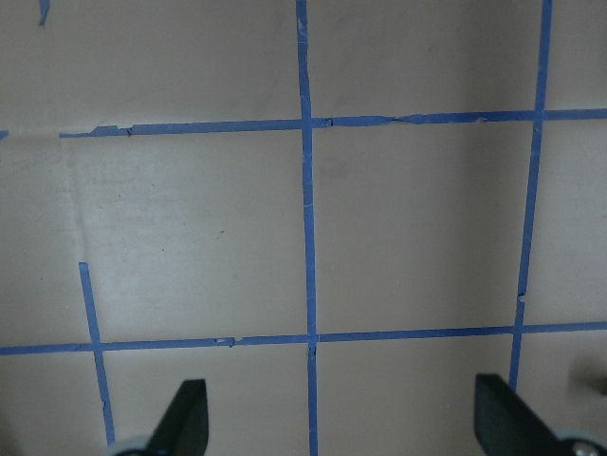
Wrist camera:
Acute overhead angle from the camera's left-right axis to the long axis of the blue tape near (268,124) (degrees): 2 degrees
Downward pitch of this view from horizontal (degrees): 75 degrees
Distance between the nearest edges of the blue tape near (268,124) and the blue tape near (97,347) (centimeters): 13.4 cm
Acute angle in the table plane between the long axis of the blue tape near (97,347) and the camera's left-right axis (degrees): 89 degrees
